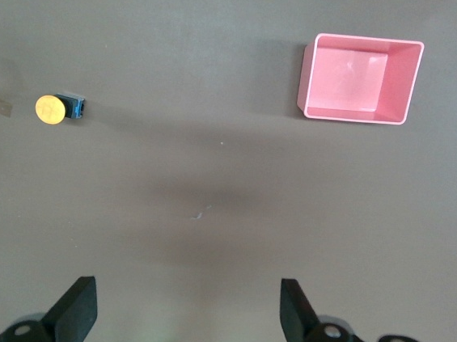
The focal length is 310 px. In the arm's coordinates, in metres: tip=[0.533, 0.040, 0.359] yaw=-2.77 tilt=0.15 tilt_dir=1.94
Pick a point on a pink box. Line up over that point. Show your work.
Pink box: pixel (357, 78)
Spot straight below the gripper: (203, 149)
Gap right in the picture ≈ 0.242 m
Gap up in the picture ≈ 0.111 m
Picture right, in the arm's axes = (cos(yaw), sin(yaw)) = (cos(-2.77), sin(-2.77)) = (-0.932, -0.363)
Picture up, in the arm's axes = (-sin(yaw), cos(yaw)) = (0.363, -0.932)
Move = gap right * picture right + gap up * picture up = 0.242 * (-0.932, -0.363) + 0.111 * (0.363, -0.932) = (-0.185, -0.191) m
Goal = tip + move = (0.533, 0.040) + (-0.185, -0.191) = (0.348, -0.151) m
Distance to move = sqrt((-0.185)^2 + (-0.191)^2) = 0.266 m
Lined up already (within 0.02 m)? 0.266 >= 0.02, so no
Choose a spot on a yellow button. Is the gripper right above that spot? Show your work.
Yellow button: pixel (51, 110)
Spot straight below the gripper: (203, 149)
Gap right in the picture ≈ -0.203 m
Gap up in the picture ≈ 0.072 m
Picture right, in the arm's axes = (cos(yaw), sin(yaw)) = (cos(-2.77), sin(-2.77)) = (-0.932, -0.363)
Picture up, in the arm's axes = (-sin(yaw), cos(yaw)) = (0.363, -0.932)
Move = gap right * picture right + gap up * picture up = -0.203 * (-0.932, -0.363) + 0.072 * (0.363, -0.932) = (0.215, 0.007) m
Goal = tip + move = (0.533, 0.040) + (0.215, 0.007) = (0.748, 0.047) m
Distance to move = sqrt(0.215^2 + 0.007^2) = 0.215 m
Lined up (within 0.02 m)? 0.215 >= 0.02, so no
